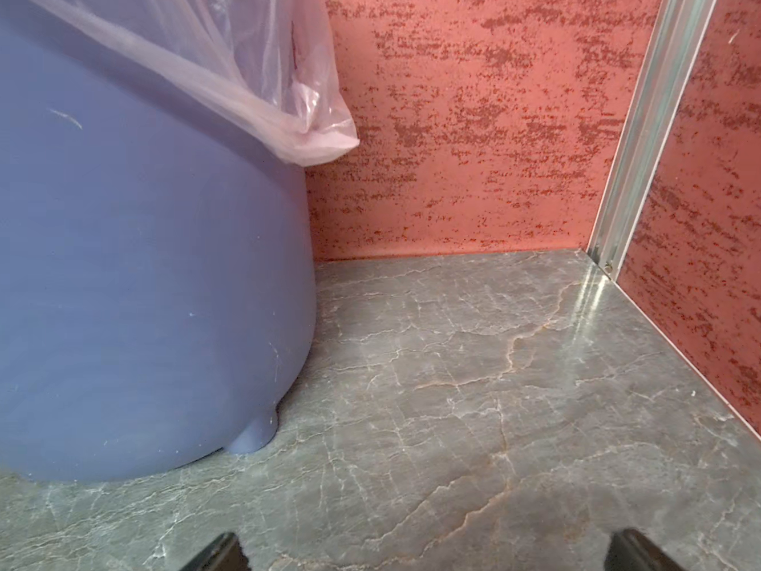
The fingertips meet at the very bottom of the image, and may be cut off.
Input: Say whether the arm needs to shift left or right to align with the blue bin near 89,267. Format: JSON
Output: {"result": "left"}
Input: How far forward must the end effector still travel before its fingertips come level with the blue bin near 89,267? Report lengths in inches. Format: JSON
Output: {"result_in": 2.6}
